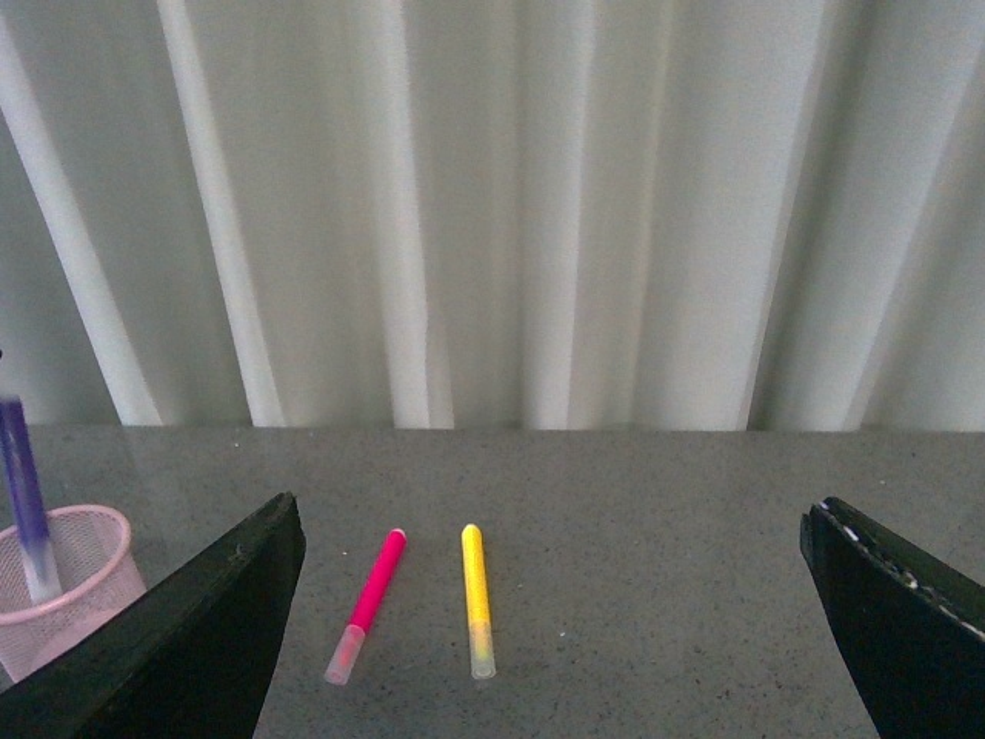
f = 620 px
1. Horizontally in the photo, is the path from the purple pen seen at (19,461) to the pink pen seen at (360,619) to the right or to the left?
Right
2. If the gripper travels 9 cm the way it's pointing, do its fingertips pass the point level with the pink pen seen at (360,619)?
No
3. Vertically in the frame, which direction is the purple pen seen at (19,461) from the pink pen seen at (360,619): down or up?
Up
